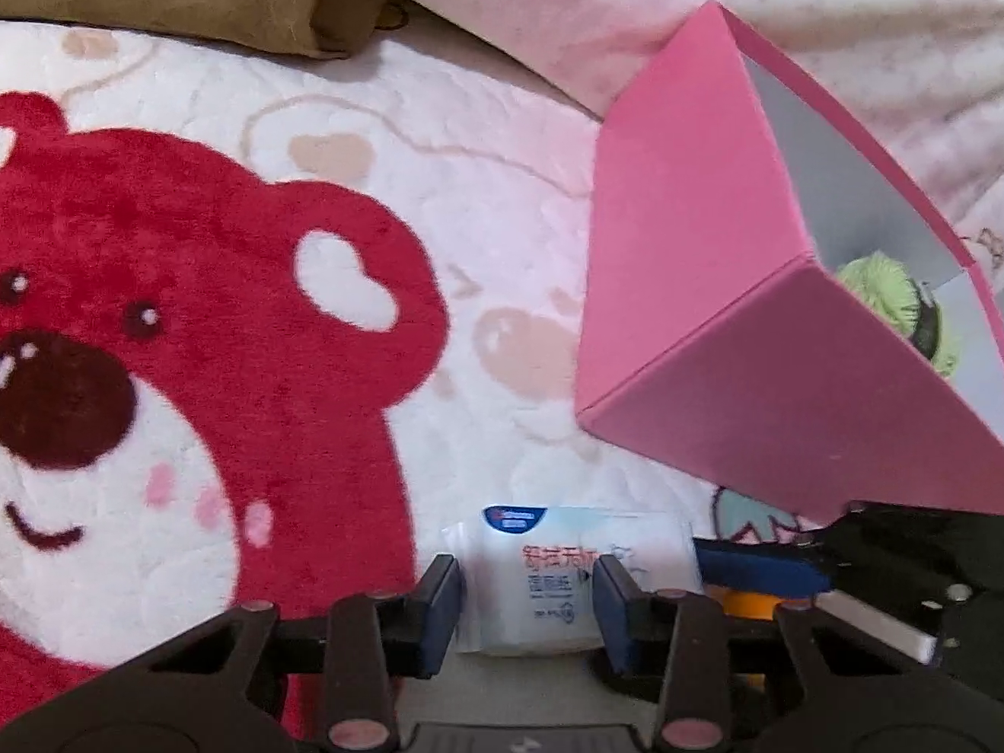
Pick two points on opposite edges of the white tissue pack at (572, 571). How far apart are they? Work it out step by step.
Physical span ≈ 3.9 cm
Edge pixels: (570, 506), (576, 653)
Apparent span = sqrt((576 - 570)^2 + (653 - 506)^2) = 147 px
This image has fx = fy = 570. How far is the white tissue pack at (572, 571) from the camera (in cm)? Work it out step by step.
Depth = focal length * physical span / apparent span = 570 * 3.9 / 147 = 15.1 cm
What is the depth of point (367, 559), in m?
0.153
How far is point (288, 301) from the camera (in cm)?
16.7
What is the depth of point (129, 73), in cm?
15.5
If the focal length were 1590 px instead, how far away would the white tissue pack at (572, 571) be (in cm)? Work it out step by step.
Depth = focal length * physical span / apparent span = 1590 * 3.9 / 147 = 42.2 cm
